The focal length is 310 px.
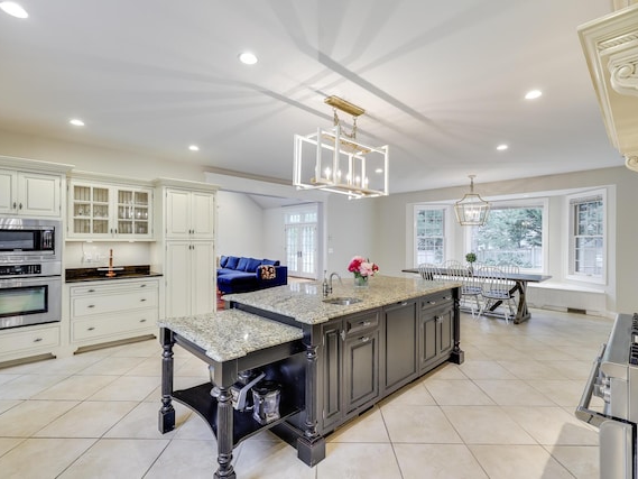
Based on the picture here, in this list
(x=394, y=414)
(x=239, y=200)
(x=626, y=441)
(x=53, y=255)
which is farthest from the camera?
(x=239, y=200)

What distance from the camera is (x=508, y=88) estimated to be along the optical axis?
2.54 meters

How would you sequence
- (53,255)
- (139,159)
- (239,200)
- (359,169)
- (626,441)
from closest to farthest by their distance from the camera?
(626,441) → (53,255) → (139,159) → (359,169) → (239,200)

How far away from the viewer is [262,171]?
561cm

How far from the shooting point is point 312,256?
10725 mm

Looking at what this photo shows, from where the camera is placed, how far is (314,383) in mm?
1956

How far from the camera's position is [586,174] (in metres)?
5.51

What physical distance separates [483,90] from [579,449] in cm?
268

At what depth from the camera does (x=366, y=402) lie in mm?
2400

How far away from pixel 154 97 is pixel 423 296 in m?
3.06

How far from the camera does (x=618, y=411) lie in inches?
37.7

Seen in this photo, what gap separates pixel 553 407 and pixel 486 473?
1.17 m

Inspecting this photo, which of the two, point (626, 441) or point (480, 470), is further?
point (480, 470)

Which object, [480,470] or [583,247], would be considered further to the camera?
[583,247]

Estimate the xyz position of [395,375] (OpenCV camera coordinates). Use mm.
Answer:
(657, 1173, 2707)

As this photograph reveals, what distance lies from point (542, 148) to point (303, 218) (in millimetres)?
7553

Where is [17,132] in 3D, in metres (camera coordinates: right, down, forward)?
(-3.56, -1.25, 3.66)

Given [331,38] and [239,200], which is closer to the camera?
[331,38]

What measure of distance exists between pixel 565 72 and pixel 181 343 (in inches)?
131

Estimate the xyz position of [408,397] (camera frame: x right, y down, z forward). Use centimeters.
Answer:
(78, 138, 274)

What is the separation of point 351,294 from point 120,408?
211cm

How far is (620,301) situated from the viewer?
17.1ft

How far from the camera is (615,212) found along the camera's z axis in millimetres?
5218
